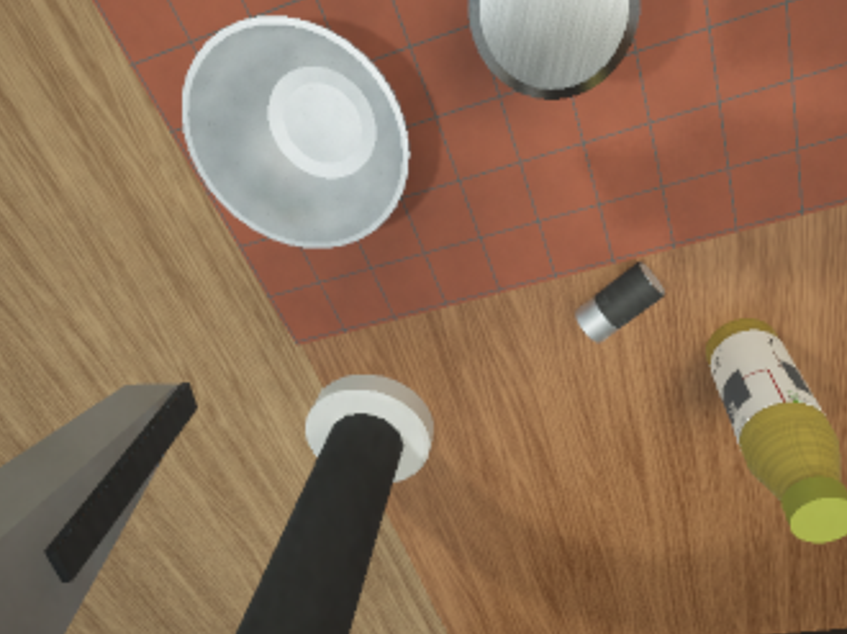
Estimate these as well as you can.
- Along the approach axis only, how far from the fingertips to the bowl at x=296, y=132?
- 10.9 inches
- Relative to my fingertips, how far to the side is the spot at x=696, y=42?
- Right: 3.3 inches
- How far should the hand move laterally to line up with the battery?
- Right: 2.1 inches
